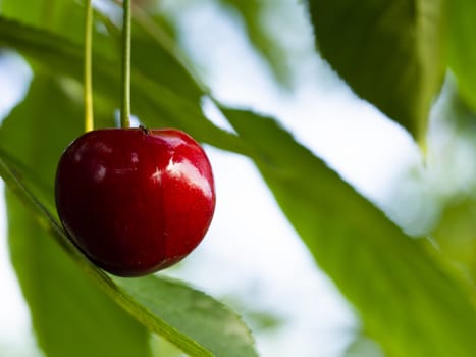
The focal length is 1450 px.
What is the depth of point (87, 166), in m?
0.216
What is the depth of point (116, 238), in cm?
21.5
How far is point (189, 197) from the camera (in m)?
0.221
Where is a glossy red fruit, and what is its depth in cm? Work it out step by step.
Pixel: (135, 198)
Edge pixels: (55, 188), (214, 206)
Span in pixels = sqrt((214 - 55)^2 + (206 - 188)^2) = 160 px
Real span ≈ 2.4 cm
Depth = focal length * real span / span in pixels = 1450 * 2.4 / 160 = 21.8 cm
